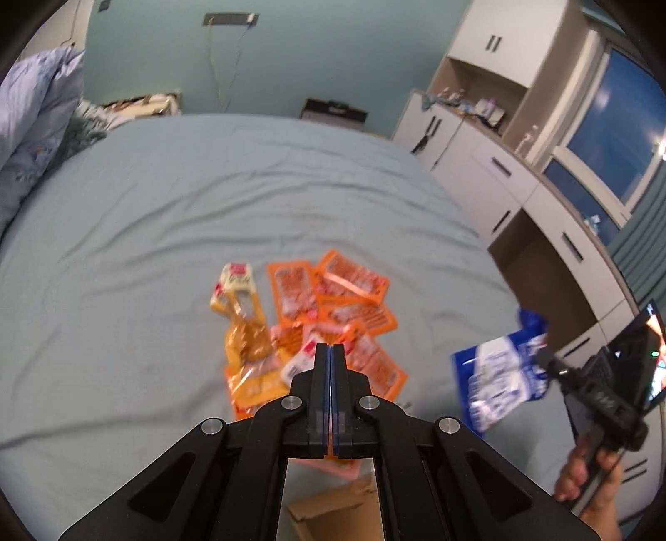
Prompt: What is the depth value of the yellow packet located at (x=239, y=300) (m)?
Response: Approximately 0.312 metres.

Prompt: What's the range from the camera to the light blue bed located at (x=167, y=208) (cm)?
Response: It's about 37.8 centimetres away.

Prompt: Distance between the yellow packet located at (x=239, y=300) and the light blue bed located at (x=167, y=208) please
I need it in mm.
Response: My estimate is 244 millimetres.

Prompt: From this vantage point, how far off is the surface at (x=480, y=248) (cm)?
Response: I'd estimate 61.8 centimetres.

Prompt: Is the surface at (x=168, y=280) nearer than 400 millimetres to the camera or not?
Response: Yes.

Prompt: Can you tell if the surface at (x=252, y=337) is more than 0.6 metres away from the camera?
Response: No.

